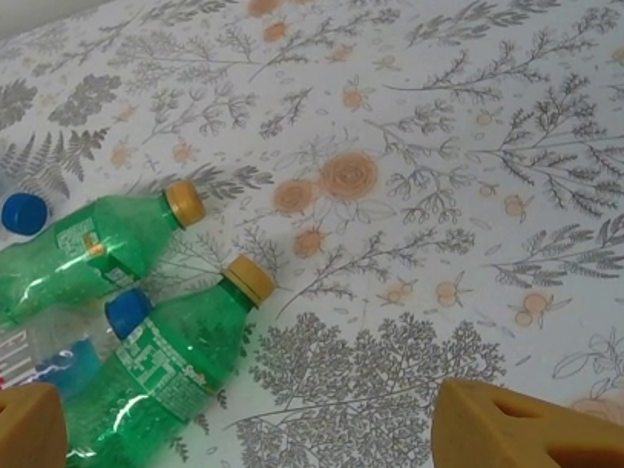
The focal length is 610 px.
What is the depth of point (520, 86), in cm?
40.5
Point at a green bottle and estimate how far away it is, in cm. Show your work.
Position in the image: (154, 385)
Edges: (124, 342), (198, 411)
Size in pixels = sqrt((198 - 124)^2 + (411 - 342)^2) = 101 px
True size ≈ 5.6 cm
Distance = focal length * true size / size in pixels = 610 * 5.6 / 101 = 33.8 cm
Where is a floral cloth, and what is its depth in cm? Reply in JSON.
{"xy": [446, 105], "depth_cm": 41.8}
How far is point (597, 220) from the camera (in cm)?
34.5
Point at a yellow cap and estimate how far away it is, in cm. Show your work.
Position in the image: (249, 276)
Edges: (233, 263), (268, 295)
Size in pixels = sqrt((268 - 233)^2 + (295 - 263)^2) = 47 px
True size ≈ 2.8 cm
Distance = focal length * true size / size in pixels = 610 * 2.8 / 47 = 36.3 cm
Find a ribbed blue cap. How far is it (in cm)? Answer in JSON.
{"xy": [23, 209], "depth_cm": 45.4}
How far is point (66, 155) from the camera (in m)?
0.522
